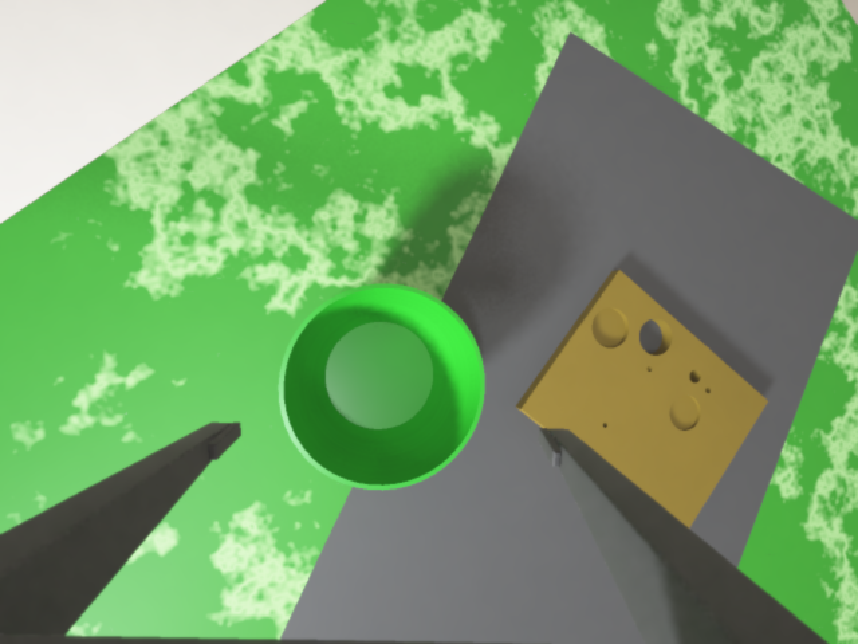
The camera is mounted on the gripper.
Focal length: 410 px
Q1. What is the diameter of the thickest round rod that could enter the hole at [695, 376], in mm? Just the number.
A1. 12

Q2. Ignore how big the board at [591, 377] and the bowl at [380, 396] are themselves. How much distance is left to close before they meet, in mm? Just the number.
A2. 63

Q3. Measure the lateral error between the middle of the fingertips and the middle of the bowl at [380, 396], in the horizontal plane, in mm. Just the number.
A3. 10

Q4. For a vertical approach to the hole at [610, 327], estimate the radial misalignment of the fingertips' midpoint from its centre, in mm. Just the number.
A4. 201

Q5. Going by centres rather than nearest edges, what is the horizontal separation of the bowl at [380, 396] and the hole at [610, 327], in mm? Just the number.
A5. 194

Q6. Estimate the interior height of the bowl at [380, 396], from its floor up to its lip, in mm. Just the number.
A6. 59

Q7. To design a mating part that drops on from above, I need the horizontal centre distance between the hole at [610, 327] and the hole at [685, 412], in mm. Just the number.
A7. 101

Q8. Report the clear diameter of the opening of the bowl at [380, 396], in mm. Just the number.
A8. 121

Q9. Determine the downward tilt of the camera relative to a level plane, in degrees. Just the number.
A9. 80

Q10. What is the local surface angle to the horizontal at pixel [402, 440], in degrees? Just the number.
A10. 65

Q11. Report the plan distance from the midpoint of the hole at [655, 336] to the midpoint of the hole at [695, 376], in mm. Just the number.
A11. 51

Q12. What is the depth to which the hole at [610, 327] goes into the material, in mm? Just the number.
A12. 5

